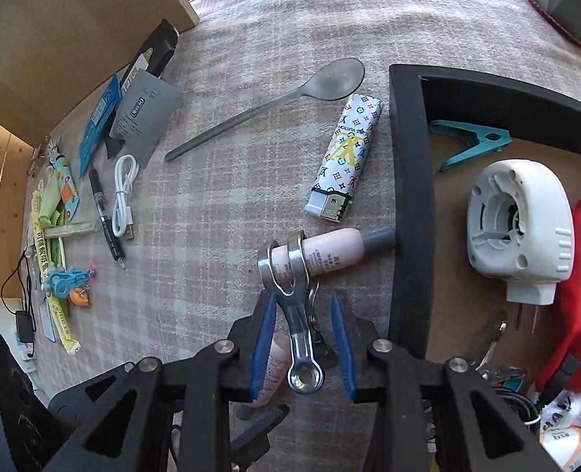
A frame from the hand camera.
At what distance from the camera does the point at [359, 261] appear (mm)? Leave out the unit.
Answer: 128
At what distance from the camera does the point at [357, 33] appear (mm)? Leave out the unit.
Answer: 147
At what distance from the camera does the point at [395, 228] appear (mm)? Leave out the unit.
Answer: 126
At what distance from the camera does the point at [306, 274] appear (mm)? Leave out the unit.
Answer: 126
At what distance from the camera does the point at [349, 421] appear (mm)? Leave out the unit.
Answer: 135
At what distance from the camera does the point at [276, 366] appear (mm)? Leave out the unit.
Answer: 131
